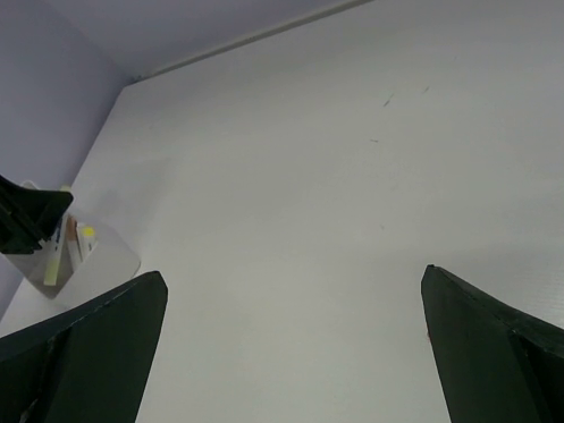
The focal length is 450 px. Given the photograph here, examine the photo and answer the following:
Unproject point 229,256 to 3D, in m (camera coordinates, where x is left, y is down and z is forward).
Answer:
(0.058, 0.051, 0.507)

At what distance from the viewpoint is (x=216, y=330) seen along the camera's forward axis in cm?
46.5

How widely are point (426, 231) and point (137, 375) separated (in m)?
0.301

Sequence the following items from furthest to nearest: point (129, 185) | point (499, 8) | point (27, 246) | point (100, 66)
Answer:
point (100, 66) → point (129, 185) → point (27, 246) → point (499, 8)

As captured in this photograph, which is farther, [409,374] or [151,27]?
[151,27]

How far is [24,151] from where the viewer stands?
2.705 ft

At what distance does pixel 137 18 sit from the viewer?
0.837 meters

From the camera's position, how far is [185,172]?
0.651 m

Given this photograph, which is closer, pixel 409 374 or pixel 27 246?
pixel 409 374

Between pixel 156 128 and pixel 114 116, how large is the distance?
192 mm

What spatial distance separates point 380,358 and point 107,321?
281 mm

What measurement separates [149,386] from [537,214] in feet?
1.354

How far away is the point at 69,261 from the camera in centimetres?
56.4

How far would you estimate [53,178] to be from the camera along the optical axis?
33.96 inches

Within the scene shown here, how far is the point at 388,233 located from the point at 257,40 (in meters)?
0.501

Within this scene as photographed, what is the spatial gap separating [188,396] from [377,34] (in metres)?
0.466

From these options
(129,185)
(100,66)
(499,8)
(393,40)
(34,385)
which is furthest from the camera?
(100,66)

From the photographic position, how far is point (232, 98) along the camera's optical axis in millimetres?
680

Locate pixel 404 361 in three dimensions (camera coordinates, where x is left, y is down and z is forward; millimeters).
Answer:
(-94, 114, 335)

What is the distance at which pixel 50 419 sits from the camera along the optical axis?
3.37 inches

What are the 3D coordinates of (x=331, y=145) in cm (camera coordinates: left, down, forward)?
(-5.6, -7.3, 49.9)

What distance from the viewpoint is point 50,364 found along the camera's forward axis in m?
0.086
